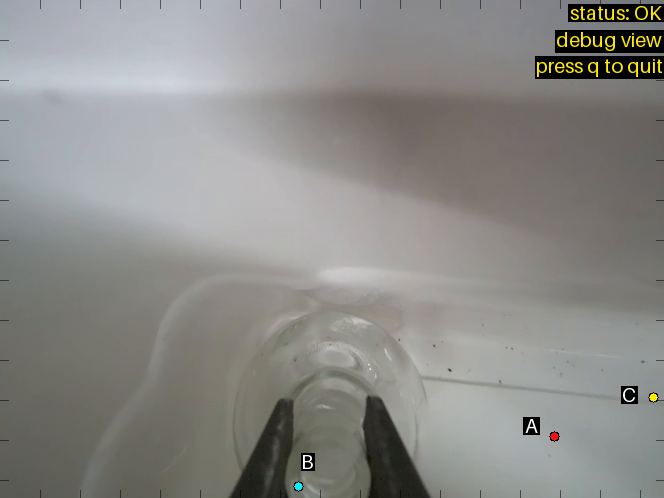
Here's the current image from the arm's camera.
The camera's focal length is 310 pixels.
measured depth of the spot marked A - 165 millimeters.
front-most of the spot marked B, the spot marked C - The spot marked B.
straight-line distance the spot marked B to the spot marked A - 155 millimeters.
